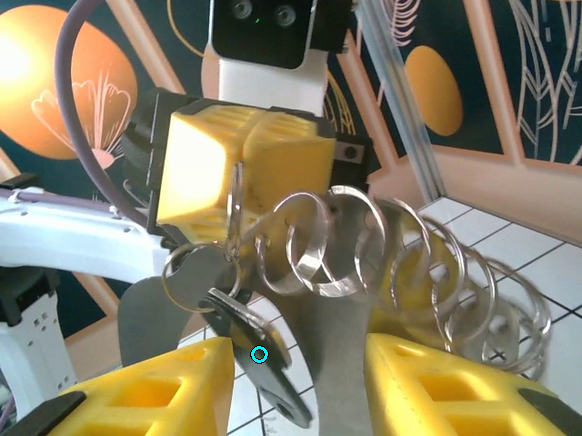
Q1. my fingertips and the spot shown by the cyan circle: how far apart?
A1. 1.1 cm

